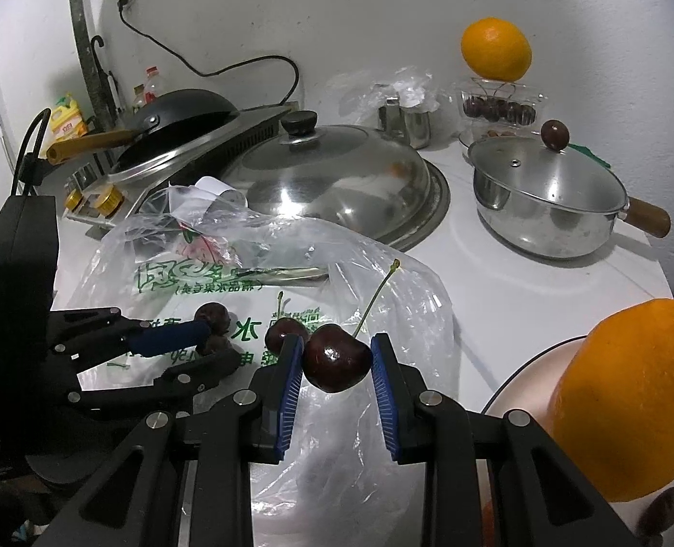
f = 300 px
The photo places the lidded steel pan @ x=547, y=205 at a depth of 0.175 metres.
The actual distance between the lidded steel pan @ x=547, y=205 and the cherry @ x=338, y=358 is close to 0.189 metres.
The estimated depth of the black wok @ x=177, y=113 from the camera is 0.431 metres.
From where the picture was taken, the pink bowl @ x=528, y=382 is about 0.121 metres away.
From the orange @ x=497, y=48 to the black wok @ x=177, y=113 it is 0.524 metres.
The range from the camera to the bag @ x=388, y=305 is 0.145 metres.
